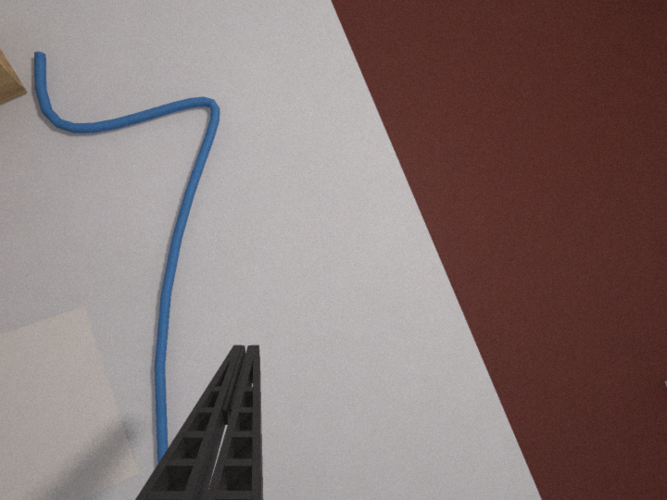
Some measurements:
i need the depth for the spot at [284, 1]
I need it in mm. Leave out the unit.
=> 281
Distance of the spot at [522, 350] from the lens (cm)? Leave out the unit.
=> 115.9
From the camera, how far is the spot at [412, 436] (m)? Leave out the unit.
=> 0.264
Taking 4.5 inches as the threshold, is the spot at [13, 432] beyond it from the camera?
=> yes
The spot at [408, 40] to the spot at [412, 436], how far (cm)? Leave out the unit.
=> 115.9
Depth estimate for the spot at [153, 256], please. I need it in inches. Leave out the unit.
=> 9.7
